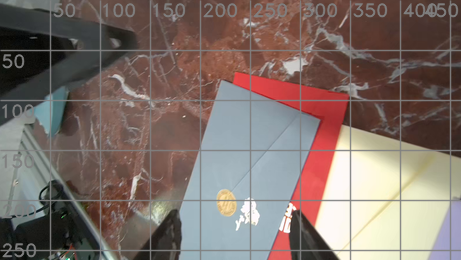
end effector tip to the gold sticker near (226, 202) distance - 0.124m
